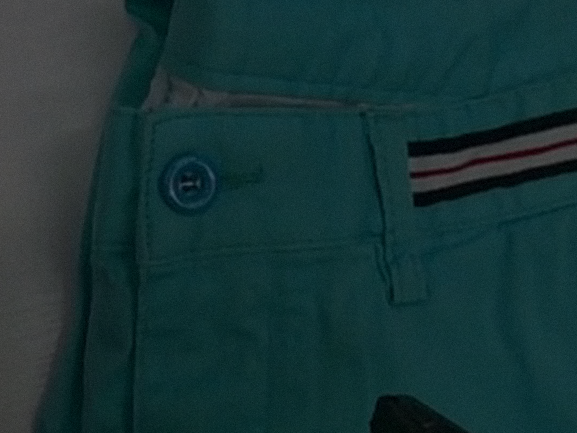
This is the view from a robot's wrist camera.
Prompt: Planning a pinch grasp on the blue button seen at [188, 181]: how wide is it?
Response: Roughly 0.015 meters.

